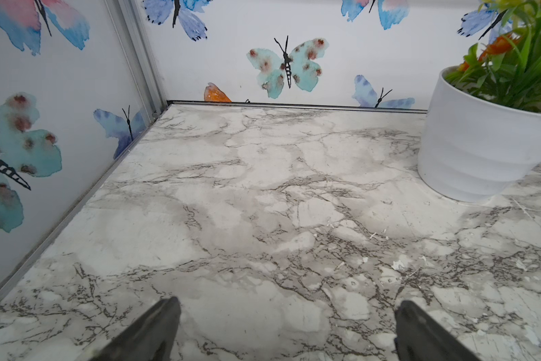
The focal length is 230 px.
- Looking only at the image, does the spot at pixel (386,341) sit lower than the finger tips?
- Yes.
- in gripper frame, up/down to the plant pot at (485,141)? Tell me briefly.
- 2.0 cm up in the tool frame.
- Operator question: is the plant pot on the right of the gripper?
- yes
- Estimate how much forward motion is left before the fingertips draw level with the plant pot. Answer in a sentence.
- It's 14.6 cm.
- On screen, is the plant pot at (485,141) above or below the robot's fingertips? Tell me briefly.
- The plant pot at (485,141) appears above the robot's fingertips in the photo.
